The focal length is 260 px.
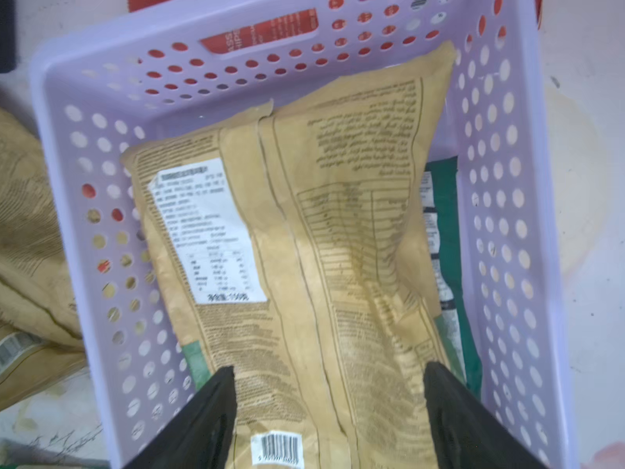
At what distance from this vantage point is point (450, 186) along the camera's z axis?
17.9cm

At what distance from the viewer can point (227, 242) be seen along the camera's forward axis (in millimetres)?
169

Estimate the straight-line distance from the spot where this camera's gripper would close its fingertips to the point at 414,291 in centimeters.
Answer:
7.8

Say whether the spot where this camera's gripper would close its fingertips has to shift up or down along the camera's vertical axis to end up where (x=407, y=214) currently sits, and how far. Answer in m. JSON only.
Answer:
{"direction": "up", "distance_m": 0.060}

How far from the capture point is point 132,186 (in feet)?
0.608

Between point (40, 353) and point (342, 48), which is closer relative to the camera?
point (342, 48)

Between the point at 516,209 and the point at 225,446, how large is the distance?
0.530 feet

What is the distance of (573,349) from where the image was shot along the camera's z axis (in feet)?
0.624

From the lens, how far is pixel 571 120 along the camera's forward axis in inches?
7.01

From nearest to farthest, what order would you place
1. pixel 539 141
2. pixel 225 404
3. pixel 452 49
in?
1. pixel 225 404
2. pixel 539 141
3. pixel 452 49

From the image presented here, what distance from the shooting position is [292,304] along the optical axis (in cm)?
16.9

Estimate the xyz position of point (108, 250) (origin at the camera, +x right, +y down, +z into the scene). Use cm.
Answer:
(-13.1, 0.9, 17.8)

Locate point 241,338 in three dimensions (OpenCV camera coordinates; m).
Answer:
(-0.050, 0.068, 0.189)

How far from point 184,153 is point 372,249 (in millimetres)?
123

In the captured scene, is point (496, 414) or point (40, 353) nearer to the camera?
point (496, 414)

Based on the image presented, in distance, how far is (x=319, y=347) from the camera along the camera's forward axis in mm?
172

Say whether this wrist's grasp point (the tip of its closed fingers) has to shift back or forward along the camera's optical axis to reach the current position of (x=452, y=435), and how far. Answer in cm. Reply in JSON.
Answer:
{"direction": "back", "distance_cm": 1.9}

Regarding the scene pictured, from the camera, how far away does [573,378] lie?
192 mm

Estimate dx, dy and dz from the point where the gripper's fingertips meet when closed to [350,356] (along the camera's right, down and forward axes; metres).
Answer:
(0.018, 0.022, 0.069)

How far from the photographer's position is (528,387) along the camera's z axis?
0.457 feet

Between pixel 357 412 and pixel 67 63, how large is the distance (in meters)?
0.265

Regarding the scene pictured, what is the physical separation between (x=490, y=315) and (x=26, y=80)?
0.433m

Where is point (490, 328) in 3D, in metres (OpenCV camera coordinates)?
(0.121, 0.059, 0.171)

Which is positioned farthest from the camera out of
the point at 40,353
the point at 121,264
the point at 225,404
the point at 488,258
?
the point at 40,353

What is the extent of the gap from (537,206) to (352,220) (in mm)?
88

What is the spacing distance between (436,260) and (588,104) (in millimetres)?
152
